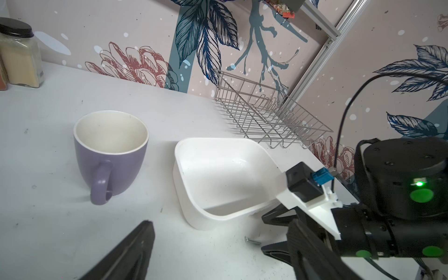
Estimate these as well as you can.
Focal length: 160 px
[request] left or right of the gripper, the screw at 246,239?
[reply] right
[request] Left/right offset of the purple mug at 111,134 with respect to the end effector in m?
[reply] left: 0.171
[request] the depth at the screw at 246,239 in m? Leave out the unit.
[reply] 0.284
[request] Forward distance along the gripper's pointing direction, fingertips to the purple mug in m? Leave out the unit.
[reply] 0.157
